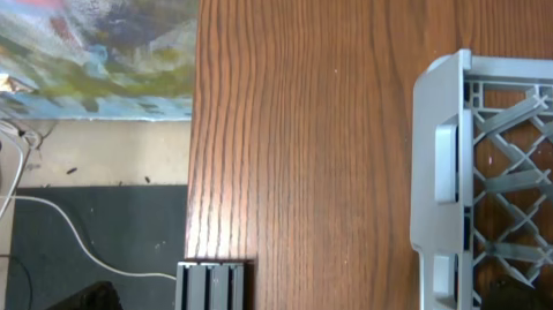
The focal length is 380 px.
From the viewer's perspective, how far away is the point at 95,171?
1.35 metres

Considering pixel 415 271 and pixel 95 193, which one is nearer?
pixel 415 271

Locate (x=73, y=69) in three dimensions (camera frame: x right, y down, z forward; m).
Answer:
(-0.460, -0.193, 0.877)

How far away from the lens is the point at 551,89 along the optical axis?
0.33 meters

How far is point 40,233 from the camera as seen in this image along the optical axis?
1.31m

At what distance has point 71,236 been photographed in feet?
4.27

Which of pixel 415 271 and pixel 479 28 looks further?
pixel 479 28

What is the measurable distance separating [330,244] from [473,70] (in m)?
0.20

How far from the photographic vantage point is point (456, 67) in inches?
10.18

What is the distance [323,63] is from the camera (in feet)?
1.22

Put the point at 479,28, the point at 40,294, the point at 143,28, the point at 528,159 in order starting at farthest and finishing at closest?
1. the point at 40,294
2. the point at 143,28
3. the point at 479,28
4. the point at 528,159

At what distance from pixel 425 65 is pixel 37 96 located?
1074 mm

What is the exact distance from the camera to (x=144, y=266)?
1265 mm

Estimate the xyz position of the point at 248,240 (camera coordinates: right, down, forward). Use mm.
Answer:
(-25, 79, 344)

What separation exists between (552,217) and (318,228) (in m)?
0.21

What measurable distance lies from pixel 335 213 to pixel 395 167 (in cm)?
7.1

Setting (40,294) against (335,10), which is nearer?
(335,10)

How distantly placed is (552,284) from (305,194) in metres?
0.23

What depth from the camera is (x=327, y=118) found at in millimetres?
362

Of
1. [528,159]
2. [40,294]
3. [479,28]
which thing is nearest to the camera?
[528,159]

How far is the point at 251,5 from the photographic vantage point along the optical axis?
15.48 inches

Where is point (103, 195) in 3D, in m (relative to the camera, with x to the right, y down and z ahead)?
(-0.601, 0.142, 1.329)

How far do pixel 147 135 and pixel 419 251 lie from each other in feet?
3.99
